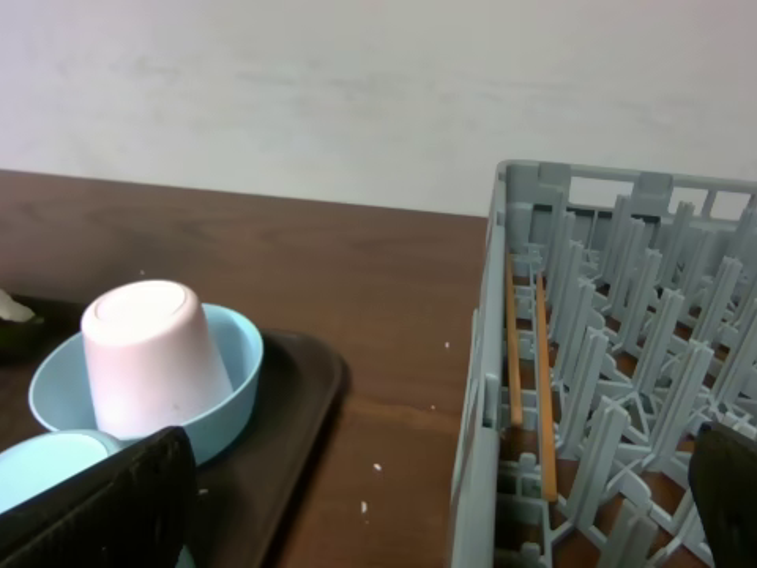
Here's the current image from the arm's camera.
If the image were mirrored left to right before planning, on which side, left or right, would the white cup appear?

right

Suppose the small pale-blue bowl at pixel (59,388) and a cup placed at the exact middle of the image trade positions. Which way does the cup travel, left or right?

left

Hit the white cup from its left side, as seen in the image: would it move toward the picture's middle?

yes

